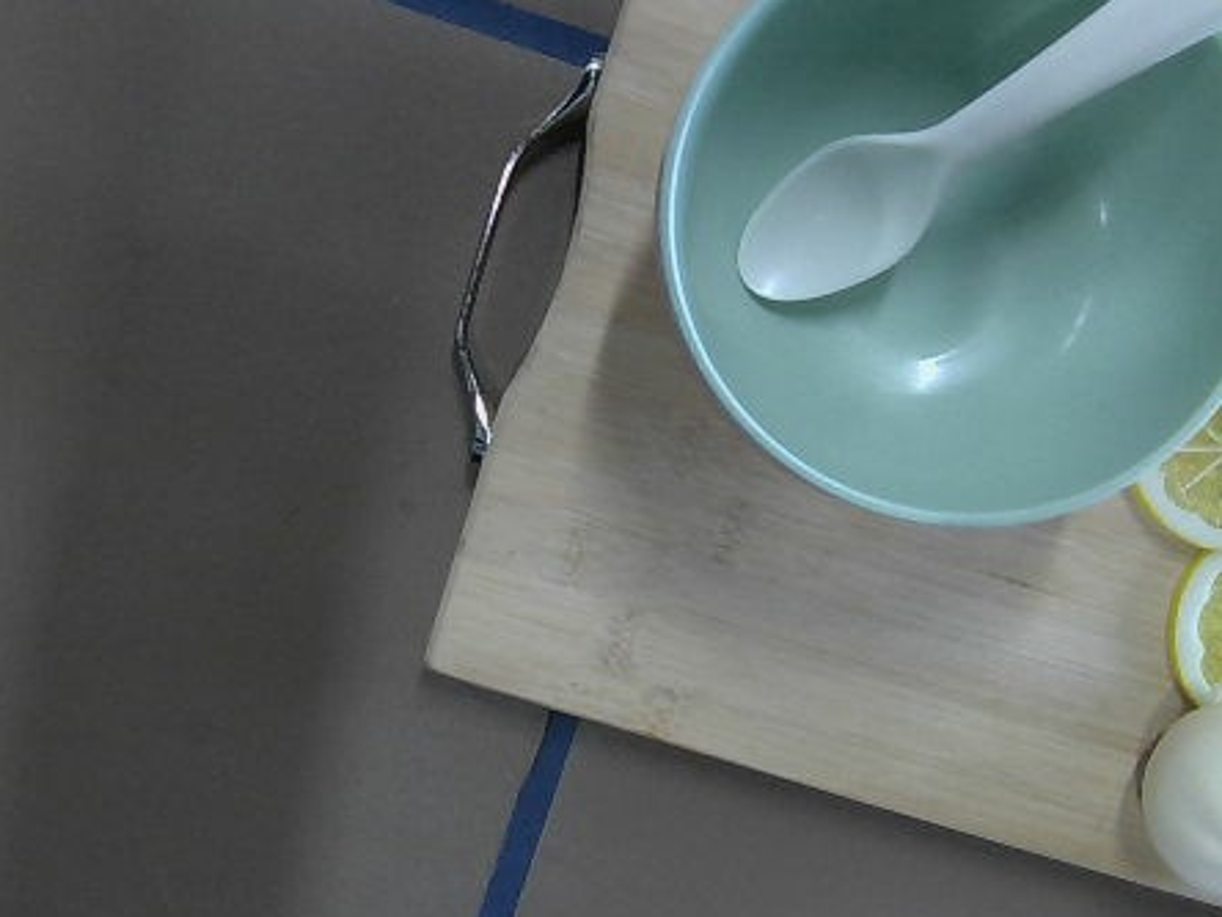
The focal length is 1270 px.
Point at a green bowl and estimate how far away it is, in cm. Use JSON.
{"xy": [1077, 307], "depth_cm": 32.1}
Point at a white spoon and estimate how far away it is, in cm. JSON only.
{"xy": [846, 216], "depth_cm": 31.6}
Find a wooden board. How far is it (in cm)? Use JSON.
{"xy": [650, 582], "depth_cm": 35.5}
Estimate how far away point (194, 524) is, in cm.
35.8
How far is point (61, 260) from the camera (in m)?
0.353
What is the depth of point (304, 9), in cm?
35.0
